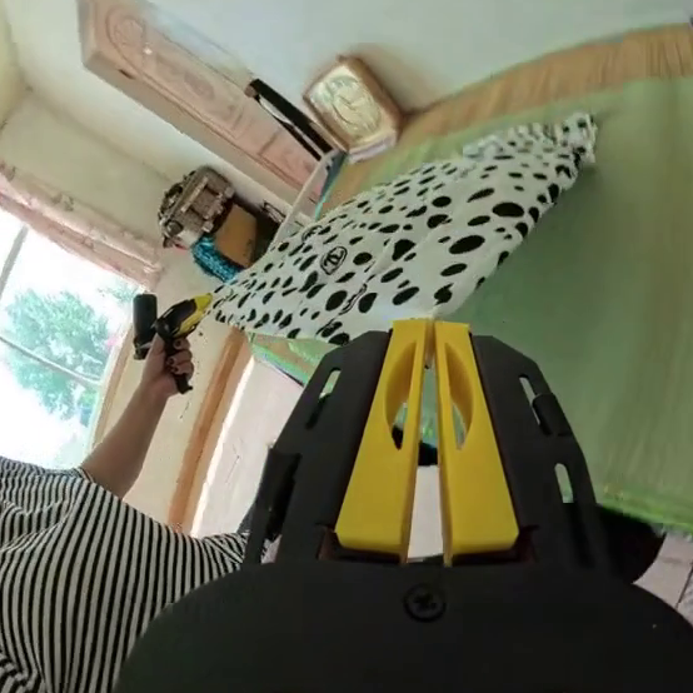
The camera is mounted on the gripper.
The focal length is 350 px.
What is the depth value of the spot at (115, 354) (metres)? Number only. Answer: 2.674
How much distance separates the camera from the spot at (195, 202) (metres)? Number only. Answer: 2.048
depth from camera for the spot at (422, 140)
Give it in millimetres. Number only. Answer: 856
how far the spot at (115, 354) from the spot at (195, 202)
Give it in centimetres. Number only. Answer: 150.2
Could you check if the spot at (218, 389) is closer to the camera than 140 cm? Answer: nope
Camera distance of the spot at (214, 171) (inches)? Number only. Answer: 81.5
